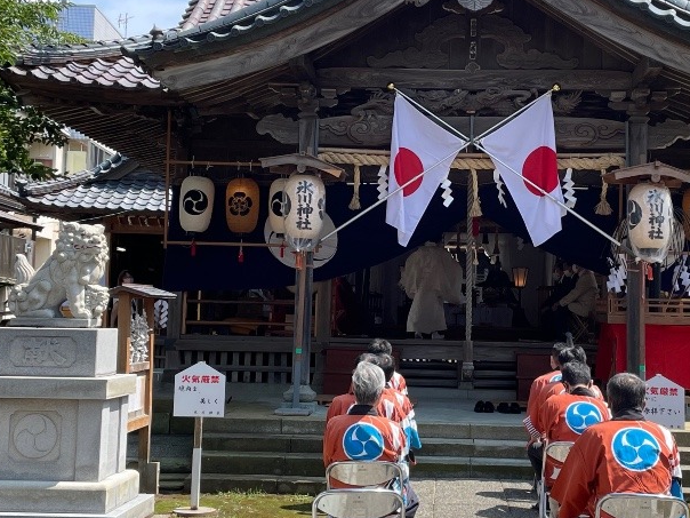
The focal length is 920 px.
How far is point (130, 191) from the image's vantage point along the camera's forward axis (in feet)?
62.2

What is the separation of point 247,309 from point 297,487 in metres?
6.91

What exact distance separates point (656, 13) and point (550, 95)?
60.4 inches

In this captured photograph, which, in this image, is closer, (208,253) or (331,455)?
(331,455)

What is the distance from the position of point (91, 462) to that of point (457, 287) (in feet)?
30.3

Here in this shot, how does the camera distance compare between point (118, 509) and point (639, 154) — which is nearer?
point (118, 509)

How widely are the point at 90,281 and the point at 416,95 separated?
17.4 ft

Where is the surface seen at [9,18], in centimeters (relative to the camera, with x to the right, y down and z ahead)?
(-512, -368, 1440)

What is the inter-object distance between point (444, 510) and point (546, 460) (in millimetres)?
2007

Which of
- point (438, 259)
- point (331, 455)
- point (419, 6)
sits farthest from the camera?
point (438, 259)

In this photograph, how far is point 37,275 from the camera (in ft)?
27.4

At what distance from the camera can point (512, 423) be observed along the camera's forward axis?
10984mm

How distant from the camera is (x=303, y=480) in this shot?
10.1m

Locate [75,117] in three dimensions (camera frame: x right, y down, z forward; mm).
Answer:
(-3643, -1929, 12758)

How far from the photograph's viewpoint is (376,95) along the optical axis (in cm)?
1215

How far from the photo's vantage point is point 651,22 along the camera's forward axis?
33.8 ft

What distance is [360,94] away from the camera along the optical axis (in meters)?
12.8

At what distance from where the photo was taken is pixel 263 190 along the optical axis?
1336 cm

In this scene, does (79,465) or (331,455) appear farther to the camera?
(79,465)

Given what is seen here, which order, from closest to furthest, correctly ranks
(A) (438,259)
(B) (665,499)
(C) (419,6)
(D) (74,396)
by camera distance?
(B) (665,499) → (D) (74,396) → (C) (419,6) → (A) (438,259)

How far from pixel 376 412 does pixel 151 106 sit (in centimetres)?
724

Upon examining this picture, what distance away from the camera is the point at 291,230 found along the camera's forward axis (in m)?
11.0

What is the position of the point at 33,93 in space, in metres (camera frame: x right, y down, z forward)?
(-3.89, -2.08, 11.80)
